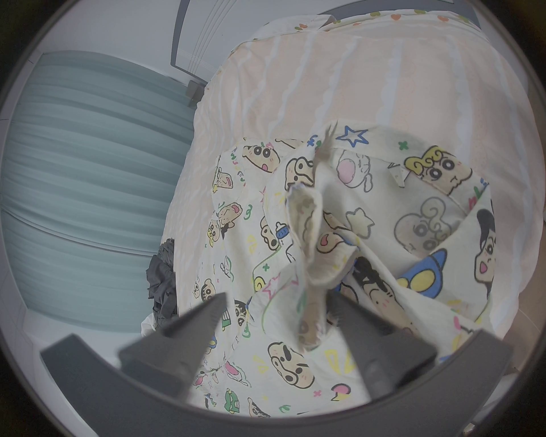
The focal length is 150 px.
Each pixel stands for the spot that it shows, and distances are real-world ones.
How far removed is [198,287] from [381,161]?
14.78 inches

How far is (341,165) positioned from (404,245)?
8.9 centimetres

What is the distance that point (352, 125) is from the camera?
0.319 feet

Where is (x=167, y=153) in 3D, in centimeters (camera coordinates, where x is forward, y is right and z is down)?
(112.0, -97.8, -60.3)

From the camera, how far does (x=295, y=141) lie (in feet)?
0.518

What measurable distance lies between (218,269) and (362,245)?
22.3cm

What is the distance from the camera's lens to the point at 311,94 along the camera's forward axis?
16.4cm

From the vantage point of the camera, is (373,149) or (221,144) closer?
(373,149)

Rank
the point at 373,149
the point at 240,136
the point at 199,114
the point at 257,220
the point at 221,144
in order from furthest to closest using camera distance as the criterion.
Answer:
the point at 199,114, the point at 221,144, the point at 240,136, the point at 257,220, the point at 373,149

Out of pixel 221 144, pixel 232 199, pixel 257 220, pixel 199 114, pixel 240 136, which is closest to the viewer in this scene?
pixel 257 220

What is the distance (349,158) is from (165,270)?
763 mm

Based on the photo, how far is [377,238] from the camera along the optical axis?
3.15 inches

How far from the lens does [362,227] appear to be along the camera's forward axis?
8.7cm

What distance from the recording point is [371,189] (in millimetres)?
104

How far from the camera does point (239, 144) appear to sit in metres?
0.183

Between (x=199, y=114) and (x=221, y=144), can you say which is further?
(x=199, y=114)

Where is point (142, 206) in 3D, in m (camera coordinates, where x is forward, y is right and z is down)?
(1.130, -1.258, -0.117)

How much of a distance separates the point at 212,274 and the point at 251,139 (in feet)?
0.766

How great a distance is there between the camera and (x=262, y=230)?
0.182 m

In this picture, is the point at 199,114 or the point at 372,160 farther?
the point at 199,114

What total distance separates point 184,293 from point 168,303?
0.140m

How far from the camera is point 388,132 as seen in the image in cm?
8.8

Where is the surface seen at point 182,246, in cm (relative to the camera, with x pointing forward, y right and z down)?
(48.2, -33.2, 10.0)
